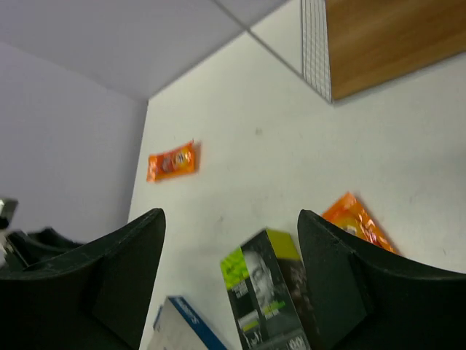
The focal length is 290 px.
Query: Give the depth of the black-and-lime box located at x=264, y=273 relative to the camera. (in millimeters) A rough figure will do.
Result: The black-and-lime box sits about 354 mm away.
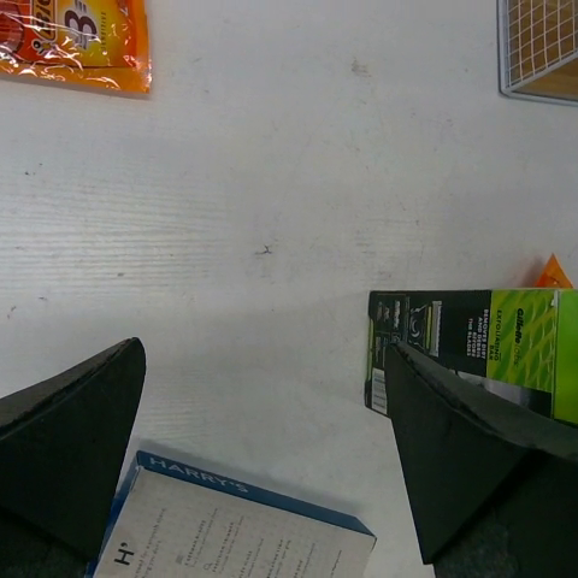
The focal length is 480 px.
Query: Give the depth of the black-and-lime-green box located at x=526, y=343 relative to the camera. (in millimeters) A rough figure will do.
Result: The black-and-lime-green box sits about 234 mm away.
